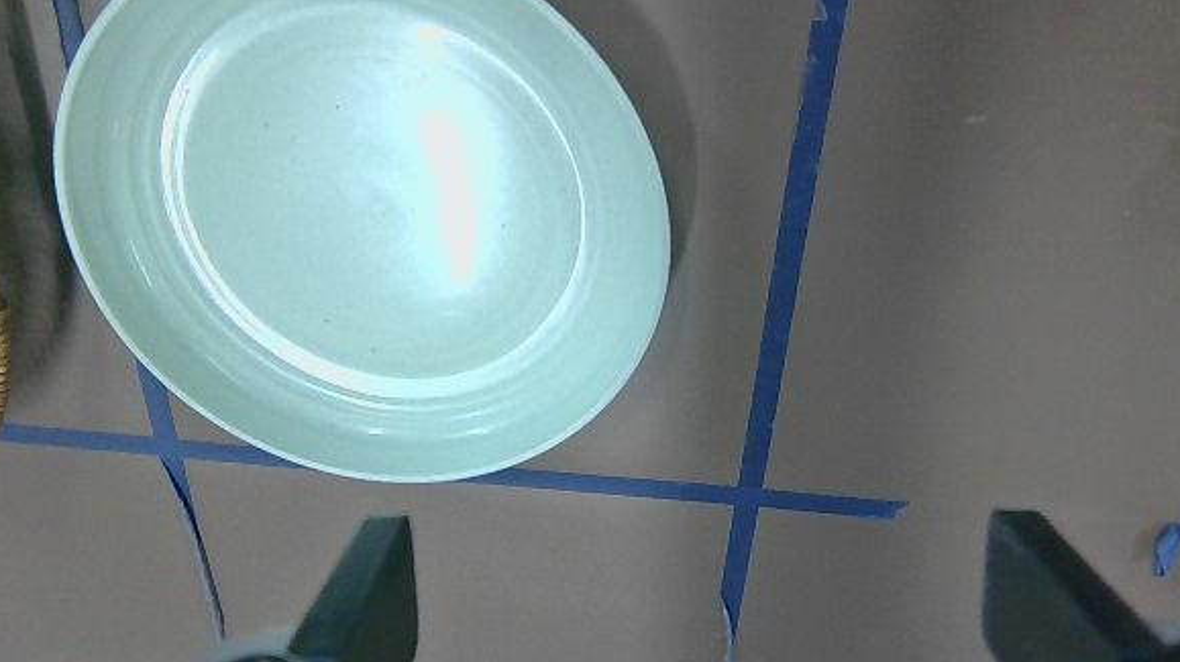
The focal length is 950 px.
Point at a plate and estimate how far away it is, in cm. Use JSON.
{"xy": [361, 188], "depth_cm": 31.6}
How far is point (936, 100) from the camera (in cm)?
29.5
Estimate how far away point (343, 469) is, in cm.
34.8
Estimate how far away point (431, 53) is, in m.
0.291
